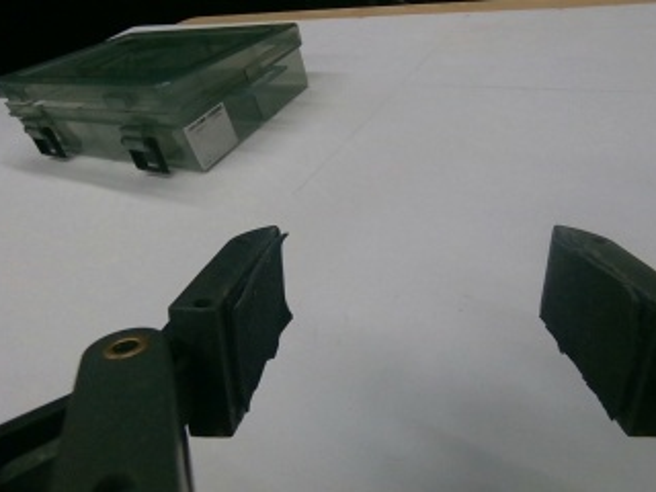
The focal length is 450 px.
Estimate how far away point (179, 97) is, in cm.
25.4
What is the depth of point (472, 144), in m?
0.249
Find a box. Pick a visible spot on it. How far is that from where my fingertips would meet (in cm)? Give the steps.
Where the fingertips would meet: at (413, 272), depth ≈ 11.2 cm
Box: at (154, 99), depth ≈ 25.1 cm
Ahead = object depth − fingertip depth = 25.1 − 11.2 = 13.9 cm
Right of the fingertips ≈ -13.5 cm
Down from the fingertips ≈ -8.9 cm
Straight-line distance = √(ahead² + right² + down²) = √(13.9² + (-13.5)² + (-8.9)²) = 21.3 cm
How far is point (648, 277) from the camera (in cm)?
7.7
